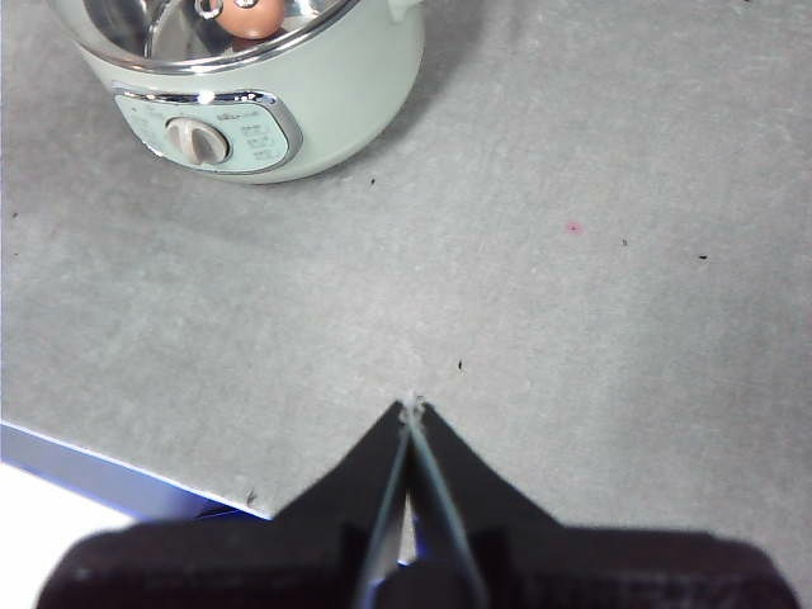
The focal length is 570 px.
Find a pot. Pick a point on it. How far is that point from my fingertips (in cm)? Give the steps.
Where the fingertips would meet: at (415, 413), depth ≈ 13.4 cm
Pot: at (330, 102), depth ≈ 37.8 cm
Forward = object depth − fingertip depth = 37.8 − 13.4 = 24.4 cm
Right of the fingertips ≈ -5.6 cm
Down from the fingertips ≈ -15.8 cm
Total distance = √(forward² + right² + down²) = √(24.4² + (-5.6)² + (-15.8)²) = 29.6 cm
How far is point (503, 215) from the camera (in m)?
0.430
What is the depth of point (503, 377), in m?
0.387
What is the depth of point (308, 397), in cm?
39.6
